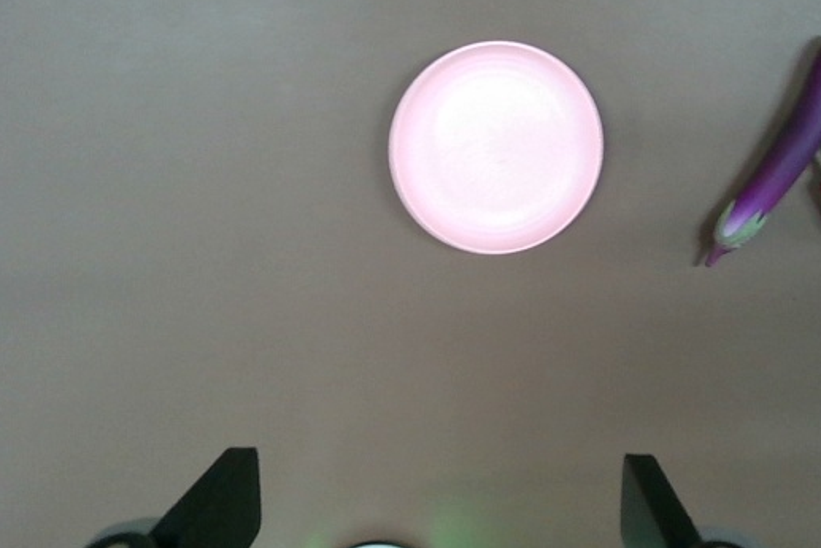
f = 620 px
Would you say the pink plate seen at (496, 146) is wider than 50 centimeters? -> no
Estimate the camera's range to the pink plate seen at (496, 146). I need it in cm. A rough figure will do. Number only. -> 59
